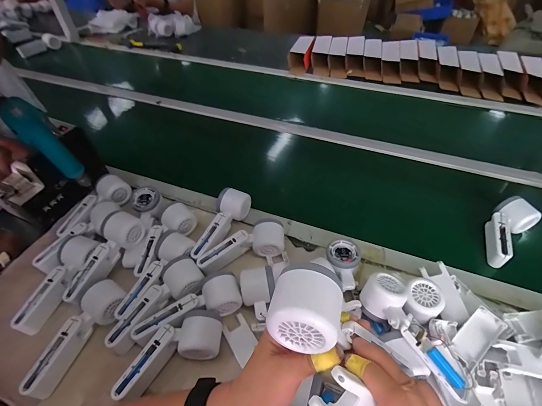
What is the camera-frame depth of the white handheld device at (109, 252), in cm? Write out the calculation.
Edge pixels: (113, 203), (79, 304)
Real span parallel to the image plane ~ 19.0 cm
Span in pixels = sqrt((113 - 79)**2 + (304 - 203)**2) = 107 px
Focal length ~ 290 px
Distance = focal length * real span / span in pixels = 290 * 19.0 / 107 = 51.5 cm
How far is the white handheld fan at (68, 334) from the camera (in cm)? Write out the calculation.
Edge pixels: (116, 284), (34, 398)
Real span parallel to the image plane ~ 21.3 cm
Span in pixels = sqrt((116 - 34)**2 + (398 - 284)**2) = 140 px
Distance = focal length * real span / span in pixels = 290 * 21.3 / 140 = 44.1 cm
